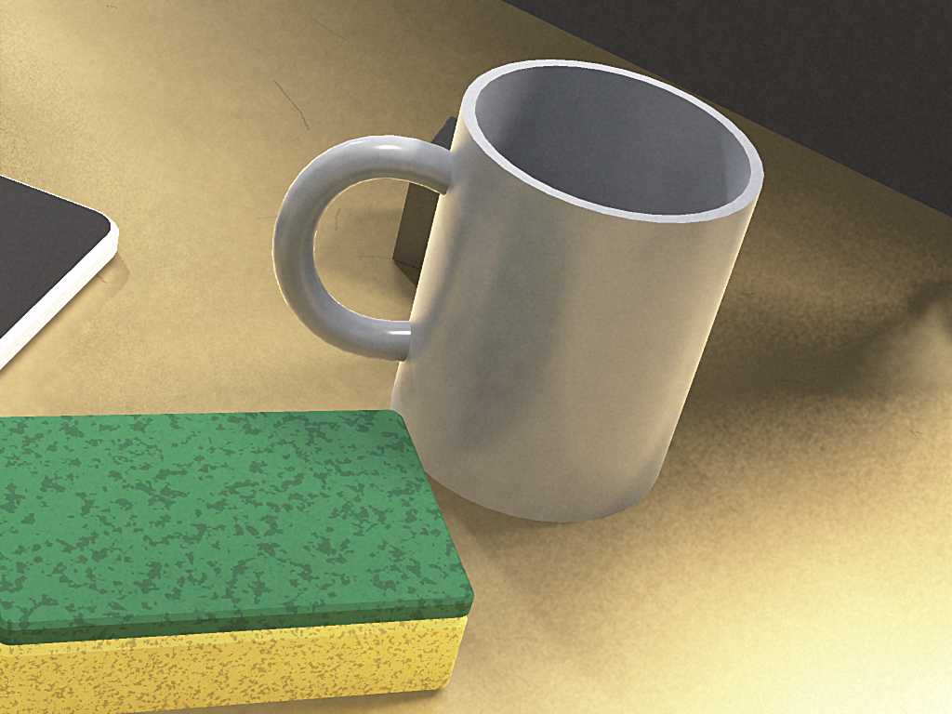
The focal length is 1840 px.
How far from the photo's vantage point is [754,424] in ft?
1.616

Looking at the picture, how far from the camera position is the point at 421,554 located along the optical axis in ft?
1.246

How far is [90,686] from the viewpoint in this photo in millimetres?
356

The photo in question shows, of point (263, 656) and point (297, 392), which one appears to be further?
point (297, 392)

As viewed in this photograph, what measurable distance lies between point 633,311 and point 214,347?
0.391ft

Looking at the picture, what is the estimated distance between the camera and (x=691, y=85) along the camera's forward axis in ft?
2.644

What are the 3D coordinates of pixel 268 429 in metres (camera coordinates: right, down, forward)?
(-0.045, 0.016, 0.402)

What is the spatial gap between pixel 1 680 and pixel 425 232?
0.203 metres

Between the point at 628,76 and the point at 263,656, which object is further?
the point at 628,76

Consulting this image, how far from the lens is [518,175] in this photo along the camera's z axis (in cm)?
39.6

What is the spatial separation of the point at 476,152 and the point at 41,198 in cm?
14.5

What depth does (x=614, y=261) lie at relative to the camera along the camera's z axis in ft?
1.304

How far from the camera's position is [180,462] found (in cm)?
38.7

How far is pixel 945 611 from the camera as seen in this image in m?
0.447

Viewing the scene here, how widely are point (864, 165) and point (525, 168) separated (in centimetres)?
35.4

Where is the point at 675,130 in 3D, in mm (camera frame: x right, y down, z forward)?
(49, -55, 448)

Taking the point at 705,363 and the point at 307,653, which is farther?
the point at 705,363
